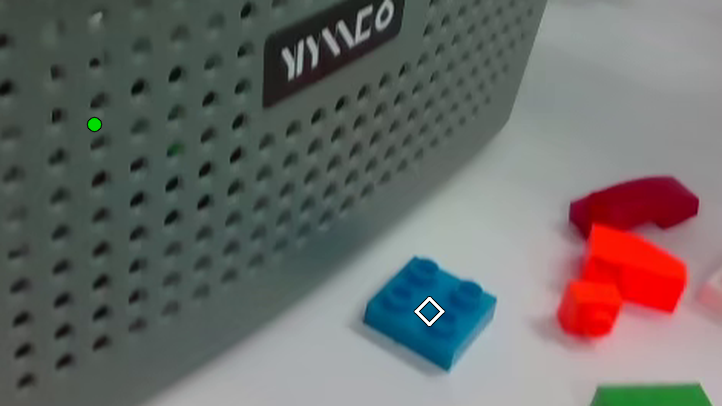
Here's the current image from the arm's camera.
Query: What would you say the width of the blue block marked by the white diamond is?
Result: The blue block marked by the white diamond measures 3.2 cm across.
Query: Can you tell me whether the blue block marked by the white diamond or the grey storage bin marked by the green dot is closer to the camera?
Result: Between the grey storage bin marked by the green dot and the blue block marked by the white diamond, the nearer to the camera turns out to be the grey storage bin.
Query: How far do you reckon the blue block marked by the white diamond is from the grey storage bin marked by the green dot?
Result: The segment joining the blue block marked by the white diamond and the grey storage bin marked by the green dot has a length of 14.9 cm.
